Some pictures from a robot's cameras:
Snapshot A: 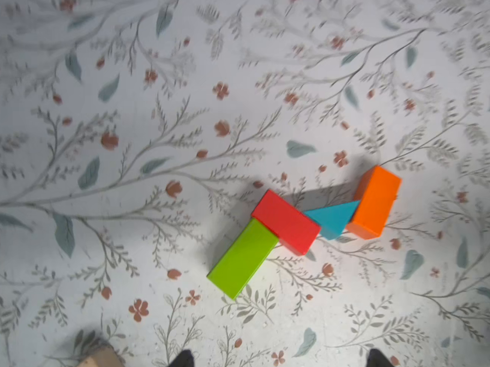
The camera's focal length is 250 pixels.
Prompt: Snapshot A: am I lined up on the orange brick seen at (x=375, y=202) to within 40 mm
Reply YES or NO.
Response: NO

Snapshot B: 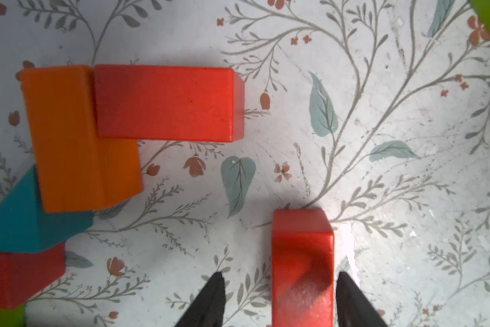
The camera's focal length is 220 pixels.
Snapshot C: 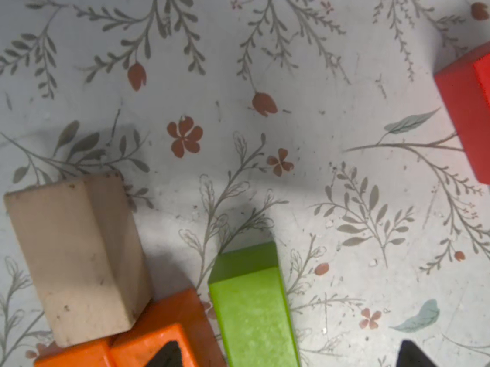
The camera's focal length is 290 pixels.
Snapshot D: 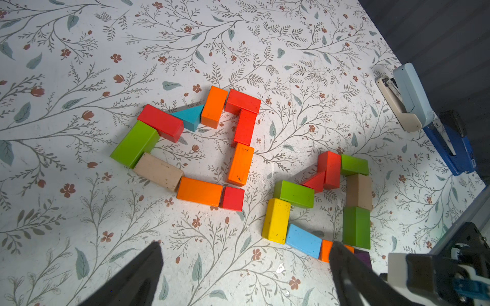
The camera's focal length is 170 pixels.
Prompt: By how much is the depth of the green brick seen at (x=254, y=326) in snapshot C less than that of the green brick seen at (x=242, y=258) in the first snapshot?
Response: 91 mm

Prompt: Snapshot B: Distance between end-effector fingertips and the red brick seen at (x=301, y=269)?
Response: 11 mm

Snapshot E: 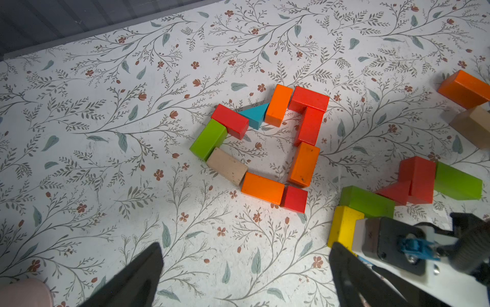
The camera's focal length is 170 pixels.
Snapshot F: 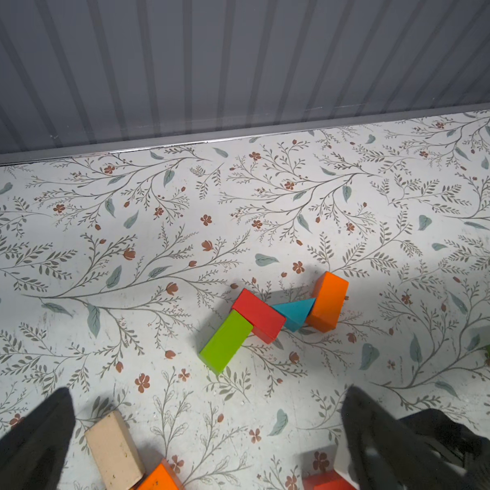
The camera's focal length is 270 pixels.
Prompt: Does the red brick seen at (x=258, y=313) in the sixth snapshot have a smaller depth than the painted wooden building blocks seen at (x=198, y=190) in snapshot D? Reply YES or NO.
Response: NO

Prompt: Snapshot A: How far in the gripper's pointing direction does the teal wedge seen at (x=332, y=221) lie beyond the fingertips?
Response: 140 mm

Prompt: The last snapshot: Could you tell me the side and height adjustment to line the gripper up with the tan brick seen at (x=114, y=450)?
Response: left: 85 mm, then down: 182 mm

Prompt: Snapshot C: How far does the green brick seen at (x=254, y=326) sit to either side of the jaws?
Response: left: 14 mm

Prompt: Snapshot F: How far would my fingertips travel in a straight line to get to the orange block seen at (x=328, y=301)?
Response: 270 mm

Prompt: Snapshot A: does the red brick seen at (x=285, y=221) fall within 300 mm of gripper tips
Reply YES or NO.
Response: YES

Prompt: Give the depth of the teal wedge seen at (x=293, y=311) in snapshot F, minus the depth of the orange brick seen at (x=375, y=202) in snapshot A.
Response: 80 mm

